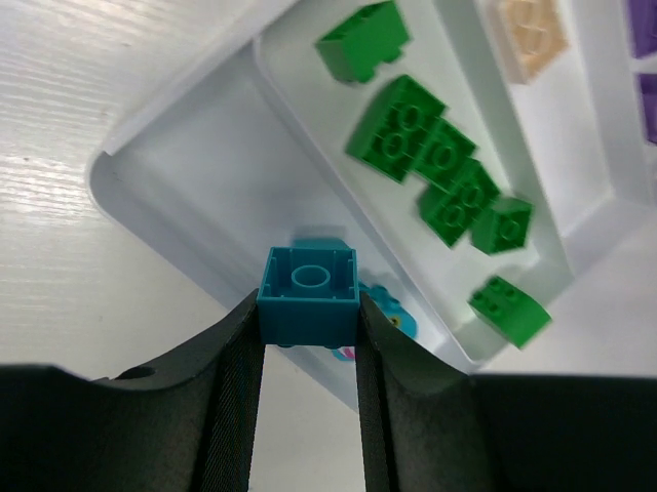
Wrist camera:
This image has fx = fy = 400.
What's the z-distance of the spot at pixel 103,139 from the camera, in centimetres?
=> approximately 18.5 cm
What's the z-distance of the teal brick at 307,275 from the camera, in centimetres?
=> approximately 14.2 cm
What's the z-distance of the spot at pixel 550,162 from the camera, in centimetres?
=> approximately 28.5 cm
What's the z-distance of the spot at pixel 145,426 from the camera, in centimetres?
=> approximately 5.0 cm
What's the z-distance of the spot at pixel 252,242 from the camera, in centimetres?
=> approximately 23.0 cm
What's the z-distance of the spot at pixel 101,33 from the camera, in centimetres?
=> approximately 16.9 cm
